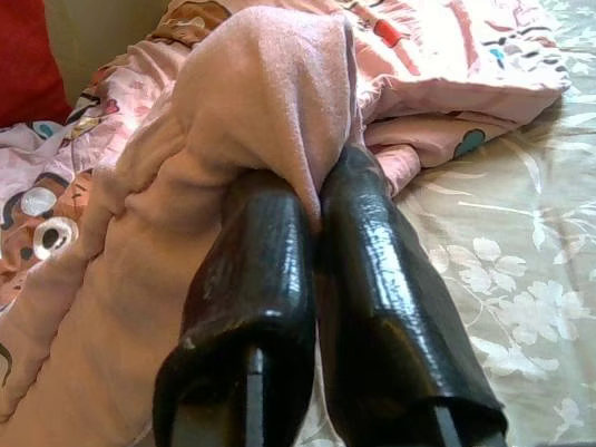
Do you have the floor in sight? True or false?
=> false
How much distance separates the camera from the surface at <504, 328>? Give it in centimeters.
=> 40.2 cm
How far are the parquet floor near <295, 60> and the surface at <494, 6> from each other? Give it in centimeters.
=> I can't see the parquet floor here.
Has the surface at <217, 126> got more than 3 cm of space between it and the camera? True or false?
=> true
